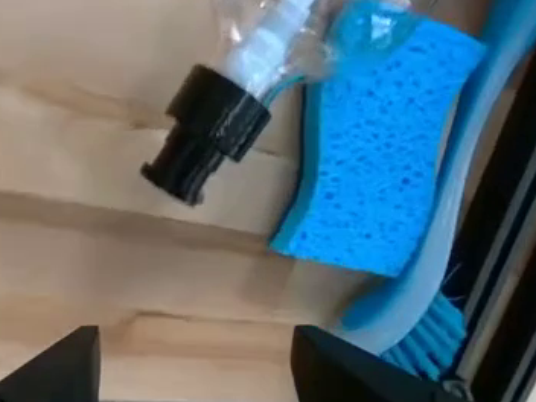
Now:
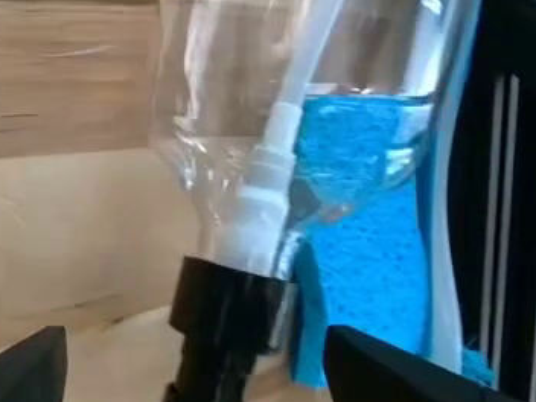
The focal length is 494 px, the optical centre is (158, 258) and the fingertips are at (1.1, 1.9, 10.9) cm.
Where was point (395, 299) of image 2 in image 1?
[387, 215]
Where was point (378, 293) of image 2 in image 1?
[371, 201]
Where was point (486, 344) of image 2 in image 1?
[472, 310]
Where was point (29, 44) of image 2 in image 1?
out of view
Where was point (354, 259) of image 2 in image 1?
[355, 158]
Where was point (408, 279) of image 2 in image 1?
[408, 206]
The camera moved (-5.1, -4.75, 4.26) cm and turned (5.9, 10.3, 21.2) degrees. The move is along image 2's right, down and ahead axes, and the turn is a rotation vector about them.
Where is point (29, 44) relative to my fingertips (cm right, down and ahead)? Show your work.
Same point in image 1: out of view, so can't triangulate
Estimated depth: about 15.4 cm
Right of the camera = (x - centre x) * depth / focal length = (29 - 158) * 15.4 / 494 = -4.0 cm
Down from the camera = (y - centre y) * depth / focal length = (44 - 258) * 15.4 / 494 = -6.7 cm
From the fingertips = (right, down, depth) - fingertips = (-4.0, -6.7, 15.4) - (1.1, 1.9, 10.9) = (-5.1, -8.6, 4.5) cm
Between the fingers? no
